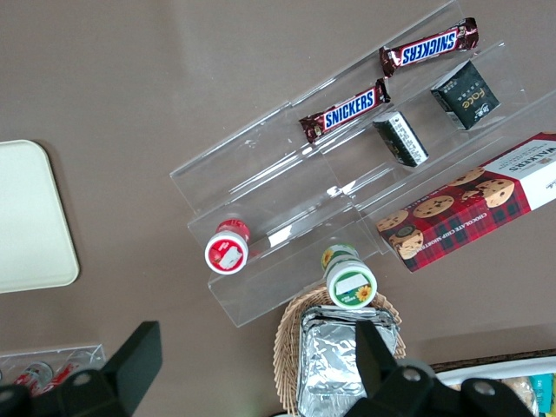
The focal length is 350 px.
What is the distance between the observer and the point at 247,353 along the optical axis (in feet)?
2.16

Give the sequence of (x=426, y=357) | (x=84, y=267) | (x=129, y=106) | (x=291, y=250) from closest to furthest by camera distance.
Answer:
(x=291, y=250), (x=129, y=106), (x=84, y=267), (x=426, y=357)

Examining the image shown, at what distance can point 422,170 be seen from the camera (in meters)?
0.56

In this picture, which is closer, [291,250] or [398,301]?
[291,250]

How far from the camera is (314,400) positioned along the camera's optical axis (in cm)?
57.3

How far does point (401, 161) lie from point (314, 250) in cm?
18.2

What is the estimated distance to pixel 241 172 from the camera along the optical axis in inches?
22.32

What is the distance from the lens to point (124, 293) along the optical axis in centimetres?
62.3

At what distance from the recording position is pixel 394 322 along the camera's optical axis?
0.56 metres

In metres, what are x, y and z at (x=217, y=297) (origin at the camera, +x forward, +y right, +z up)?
(0.496, -0.095, -0.132)

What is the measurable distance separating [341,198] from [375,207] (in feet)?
0.19

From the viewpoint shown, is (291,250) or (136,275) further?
(136,275)

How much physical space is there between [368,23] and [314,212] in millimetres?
302

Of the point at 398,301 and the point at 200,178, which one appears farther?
the point at 398,301

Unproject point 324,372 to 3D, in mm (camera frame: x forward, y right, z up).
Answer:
(563, 67, -271)

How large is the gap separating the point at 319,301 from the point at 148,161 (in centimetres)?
37.2

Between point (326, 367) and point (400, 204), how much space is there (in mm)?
293

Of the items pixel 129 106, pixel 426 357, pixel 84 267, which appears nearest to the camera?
pixel 129 106

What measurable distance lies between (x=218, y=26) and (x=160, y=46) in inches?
3.70

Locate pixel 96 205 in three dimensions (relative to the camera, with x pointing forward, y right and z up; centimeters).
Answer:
(58.2, -31.3, 0.1)

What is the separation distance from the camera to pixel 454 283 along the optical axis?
62.5 centimetres

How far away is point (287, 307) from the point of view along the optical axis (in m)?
0.62

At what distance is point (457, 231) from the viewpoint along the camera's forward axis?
1.243 ft
